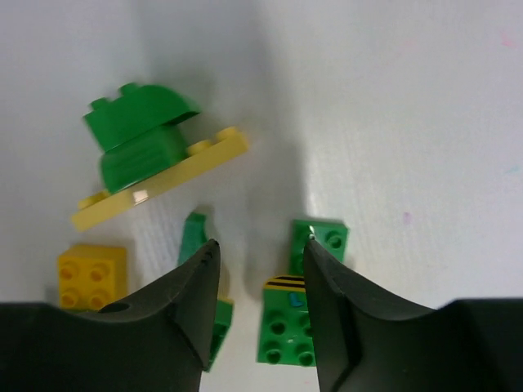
### With the picture turned half a revolution, where would the green brick located at x=144, y=108 lie relative to the gripper, right or left?
right

### Pulling a string tight with the green brick located at x=144, y=108 as the anchor and the green lego located at x=286, y=331 as the far end, which way does it stretch in the image, left or right?
right

